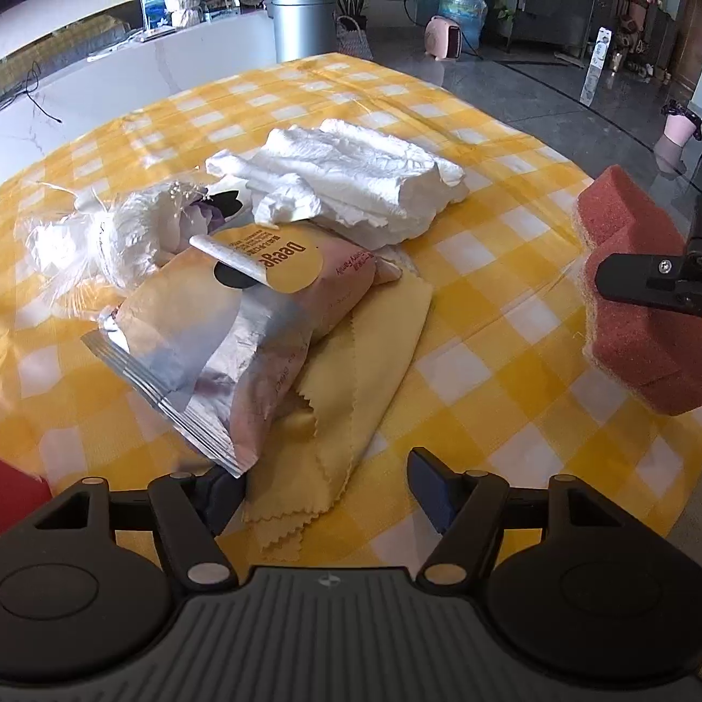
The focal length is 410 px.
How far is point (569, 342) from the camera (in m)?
0.187
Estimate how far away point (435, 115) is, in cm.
31.8
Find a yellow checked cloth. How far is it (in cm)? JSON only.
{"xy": [499, 391], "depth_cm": 17.4}
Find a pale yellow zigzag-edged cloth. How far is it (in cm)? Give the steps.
Location: (349, 378)
Endpoints: (297, 393), (374, 432)
Span in the image = √((374 − 297)² + (432 − 393)²) = 86 px
Physical span ≈ 3.5 cm
Depth = focal length × physical span / span in the image = 410 × 3.5 / 86 = 16.7 cm
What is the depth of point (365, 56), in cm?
136.7
